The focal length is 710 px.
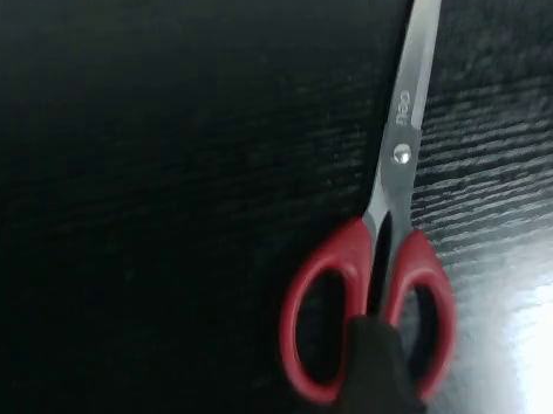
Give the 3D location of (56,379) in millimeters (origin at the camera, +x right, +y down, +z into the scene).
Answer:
(-71, 56, 230)

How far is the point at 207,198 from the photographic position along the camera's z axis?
9.60 inches

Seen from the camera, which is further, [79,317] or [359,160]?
[359,160]

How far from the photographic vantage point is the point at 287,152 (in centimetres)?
25.1

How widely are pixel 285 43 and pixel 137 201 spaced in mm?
77

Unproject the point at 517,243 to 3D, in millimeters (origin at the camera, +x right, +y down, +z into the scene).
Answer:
(90, 14, 268)

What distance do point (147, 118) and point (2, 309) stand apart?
0.078 metres

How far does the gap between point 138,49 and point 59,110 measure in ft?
0.111

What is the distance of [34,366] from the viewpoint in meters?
0.228

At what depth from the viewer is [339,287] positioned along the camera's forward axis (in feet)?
0.825

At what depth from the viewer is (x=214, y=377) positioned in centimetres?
24.1

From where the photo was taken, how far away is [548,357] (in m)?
0.268

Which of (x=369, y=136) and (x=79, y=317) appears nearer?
(x=79, y=317)

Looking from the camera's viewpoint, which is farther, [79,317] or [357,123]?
[357,123]

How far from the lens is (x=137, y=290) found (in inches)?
9.32

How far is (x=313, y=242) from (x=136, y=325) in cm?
6.7

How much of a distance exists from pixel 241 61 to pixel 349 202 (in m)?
0.063

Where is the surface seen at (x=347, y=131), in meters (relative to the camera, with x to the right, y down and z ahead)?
(0.025, -0.027, 0.257)

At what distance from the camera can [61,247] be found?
0.232 metres

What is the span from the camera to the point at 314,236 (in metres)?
0.251

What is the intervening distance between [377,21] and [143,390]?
0.155m
